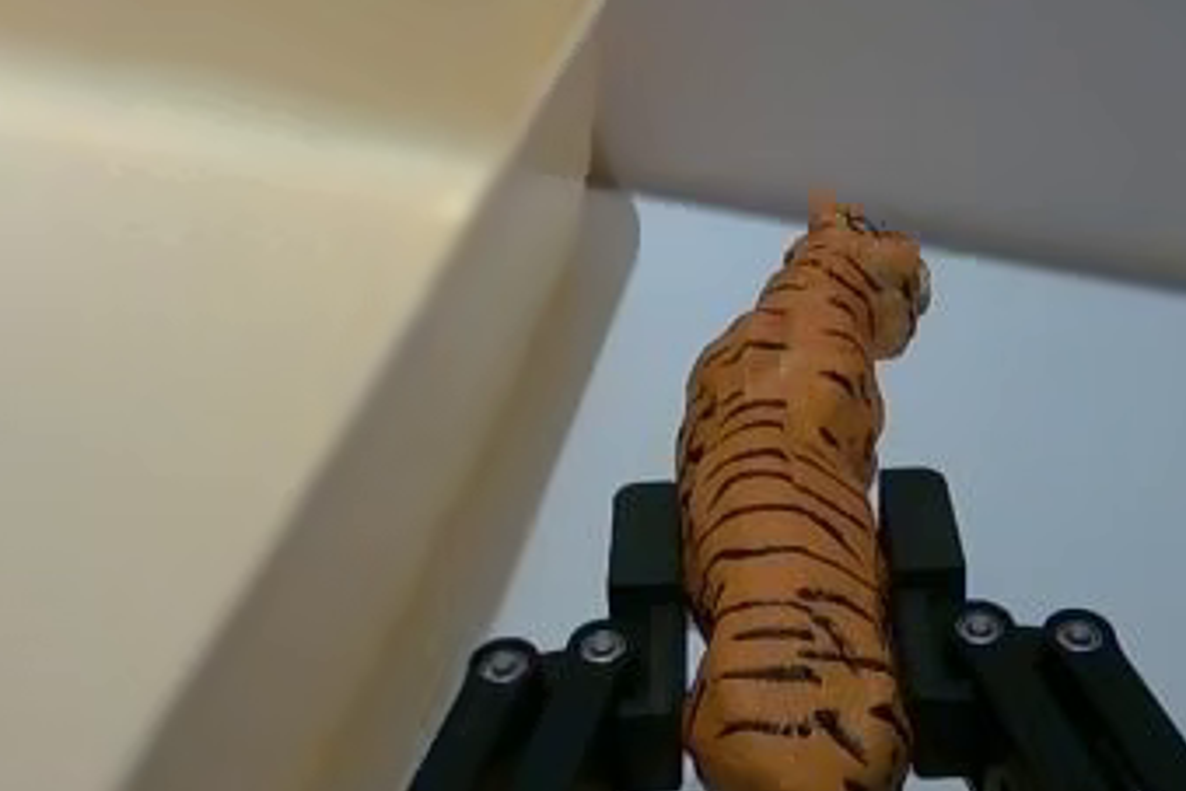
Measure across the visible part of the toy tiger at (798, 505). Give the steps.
True size ≈ 2.3 cm
Endpoints: (681, 501), (877, 509)
Size in the image = √((877 − 681)² + (509 − 501)²) = 196 px
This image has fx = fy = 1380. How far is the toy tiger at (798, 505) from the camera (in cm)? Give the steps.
Distance = focal length × true size / size in the image = 1380 × 2.3 / 196 = 16.2 cm
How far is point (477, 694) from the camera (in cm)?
14.2
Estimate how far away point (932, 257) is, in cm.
36.6
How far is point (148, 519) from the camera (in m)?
0.273
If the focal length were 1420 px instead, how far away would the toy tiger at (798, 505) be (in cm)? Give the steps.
Distance = focal length × true size / size in the image = 1420 × 2.3 / 196 = 16.7 cm
